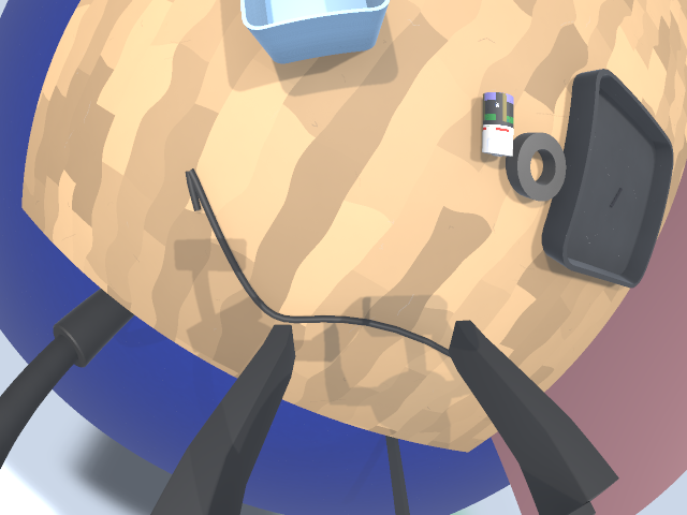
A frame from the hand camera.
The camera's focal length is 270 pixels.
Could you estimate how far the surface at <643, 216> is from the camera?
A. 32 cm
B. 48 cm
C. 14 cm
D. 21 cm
D
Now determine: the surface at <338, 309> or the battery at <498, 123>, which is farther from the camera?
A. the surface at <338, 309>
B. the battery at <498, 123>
A
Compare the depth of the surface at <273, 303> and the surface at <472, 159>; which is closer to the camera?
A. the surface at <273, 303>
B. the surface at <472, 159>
B
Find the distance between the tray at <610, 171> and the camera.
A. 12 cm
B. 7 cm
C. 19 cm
C
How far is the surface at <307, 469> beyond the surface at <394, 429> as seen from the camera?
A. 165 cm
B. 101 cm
A
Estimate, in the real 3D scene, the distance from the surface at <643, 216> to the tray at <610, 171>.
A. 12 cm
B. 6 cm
A
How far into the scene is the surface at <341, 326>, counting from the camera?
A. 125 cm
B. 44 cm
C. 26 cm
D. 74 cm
C
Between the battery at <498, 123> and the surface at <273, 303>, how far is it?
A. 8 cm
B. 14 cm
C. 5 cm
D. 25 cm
D
